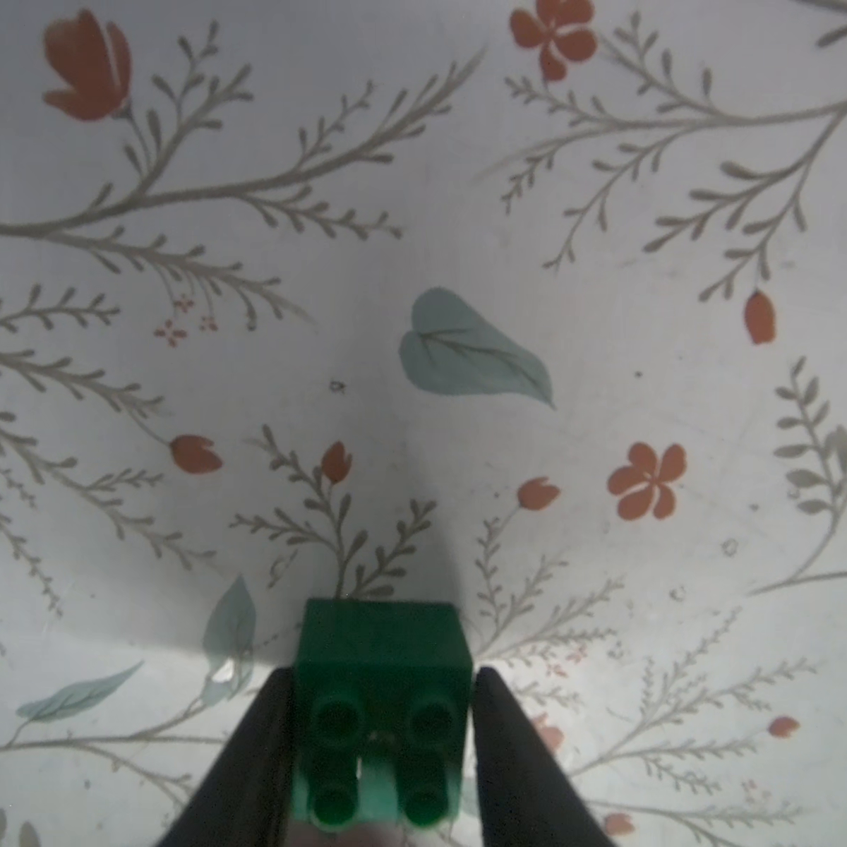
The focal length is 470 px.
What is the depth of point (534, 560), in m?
0.100
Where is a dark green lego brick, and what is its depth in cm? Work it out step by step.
Pixel: (382, 657)
Opposite edges: (295, 714), (466, 717)
Size in pixels = √((466 - 295)² + (717 - 714)²) = 171 px
Actual size ≈ 3.0 cm
Distance = focal length × actual size / size in pixels = 470 × 3.0 / 171 = 8.2 cm
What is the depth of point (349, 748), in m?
0.084
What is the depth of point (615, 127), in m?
0.086
